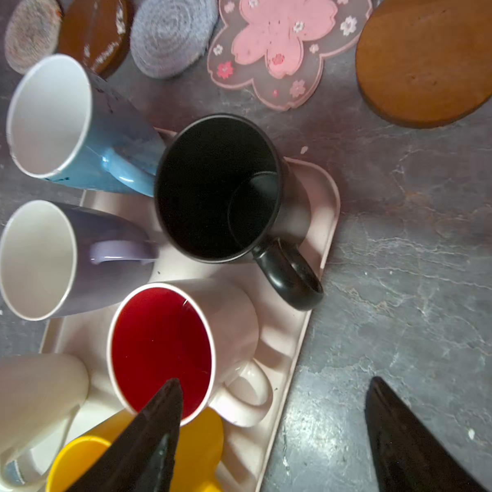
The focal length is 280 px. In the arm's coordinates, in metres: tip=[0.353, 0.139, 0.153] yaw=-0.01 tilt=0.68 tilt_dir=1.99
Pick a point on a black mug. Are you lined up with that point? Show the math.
Black mug: pixel (231, 199)
Going straight down, the gripper lands at: (325, 332)
Gap right in the picture ≈ -0.079 m
Gap up in the picture ≈ 0.107 m
Picture right, in the arm's axes = (cos(yaw), sin(yaw)) = (cos(-0.01), sin(-0.01)) = (1.000, -0.010)
Picture up, in the arm's axes = (-sin(yaw), cos(yaw)) = (0.010, 1.000)
Move = gap right × picture right + gap up × picture up = -0.079 × (1.000, -0.010) + 0.107 × (0.010, 1.000) = (-0.078, 0.108) m
Target = tip + move = (0.353, 0.139) + (-0.078, 0.108) = (0.275, 0.247) m
Length of the move = √((-0.078)² + 0.108²) = 0.133 m
Lined up (within 0.02 m)? 0.133 ≥ 0.02, so no
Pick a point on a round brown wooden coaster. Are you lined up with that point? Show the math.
Round brown wooden coaster: pixel (439, 50)
Going straight down, the gripper lands at: (325, 332)
Gap right in the picture ≈ 0.091 m
Gap up in the picture ≈ 0.199 m
Picture right, in the arm's axes = (cos(yaw), sin(yaw)) = (cos(-0.01), sin(-0.01)) = (1.000, -0.010)
Picture up, in the arm's axes = (-sin(yaw), cos(yaw)) = (0.010, 1.000)
Move = gap right × picture right + gap up × picture up = 0.091 × (1.000, -0.010) + 0.199 × (0.010, 1.000) = (0.093, 0.198) m
Target = tip + move = (0.353, 0.139) + (0.093, 0.198) = (0.446, 0.337) m
Length of the move = √(0.093² + 0.198²) = 0.219 m
Lined up (within 0.02 m)? 0.219 ≥ 0.02, so no
